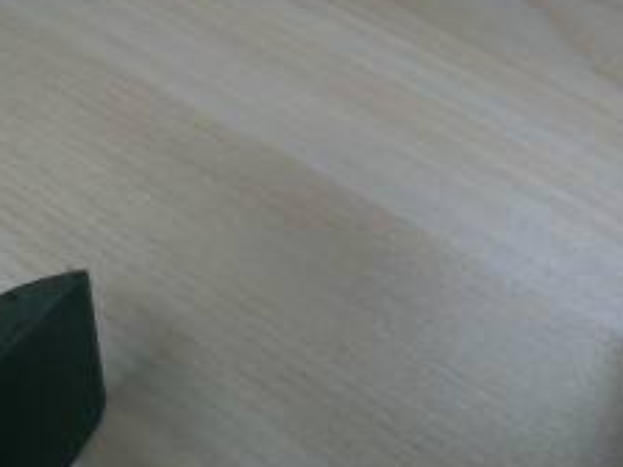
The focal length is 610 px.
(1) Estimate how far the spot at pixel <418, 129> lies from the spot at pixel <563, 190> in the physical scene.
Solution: roughly 3.0 cm
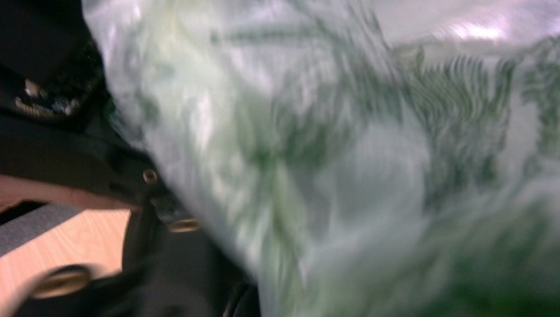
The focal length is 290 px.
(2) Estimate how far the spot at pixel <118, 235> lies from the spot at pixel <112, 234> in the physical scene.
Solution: roughly 1.3 cm
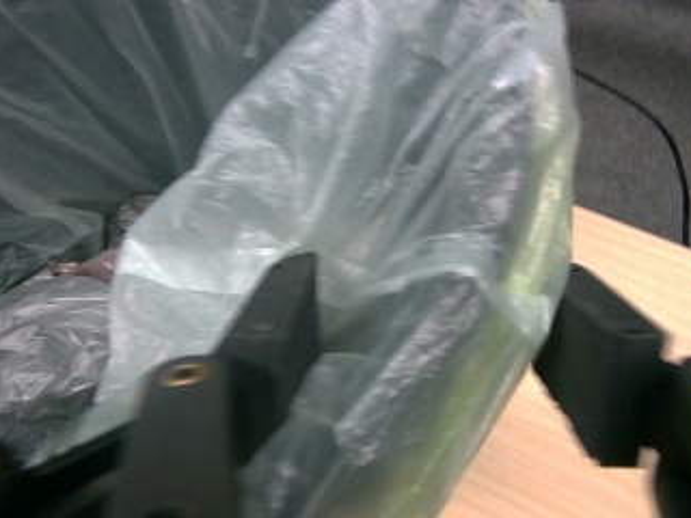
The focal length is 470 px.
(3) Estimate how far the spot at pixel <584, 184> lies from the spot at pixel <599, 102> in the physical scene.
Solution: roughly 26.0 cm
